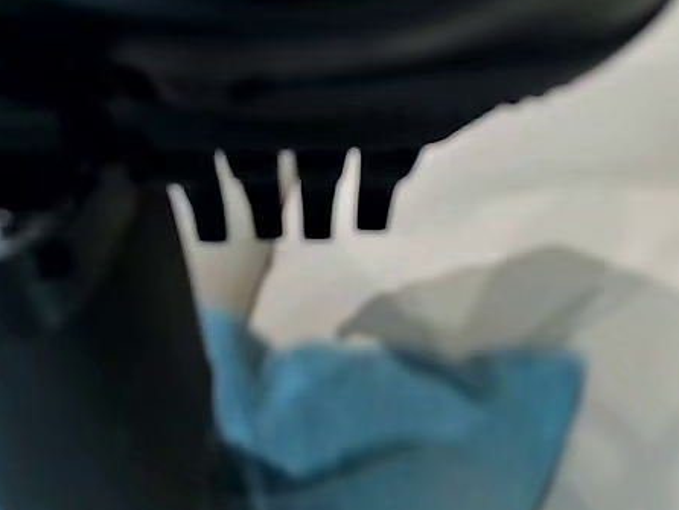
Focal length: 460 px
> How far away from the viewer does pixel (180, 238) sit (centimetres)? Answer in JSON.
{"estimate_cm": 7.9}
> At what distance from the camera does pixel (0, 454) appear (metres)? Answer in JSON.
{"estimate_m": 0.066}
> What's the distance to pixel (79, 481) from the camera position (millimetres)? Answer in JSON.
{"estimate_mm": 73}
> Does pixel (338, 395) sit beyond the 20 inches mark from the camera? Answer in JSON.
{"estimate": false}
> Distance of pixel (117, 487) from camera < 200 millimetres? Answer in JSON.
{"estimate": true}
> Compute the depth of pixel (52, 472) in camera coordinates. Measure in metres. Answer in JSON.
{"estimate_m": 0.070}
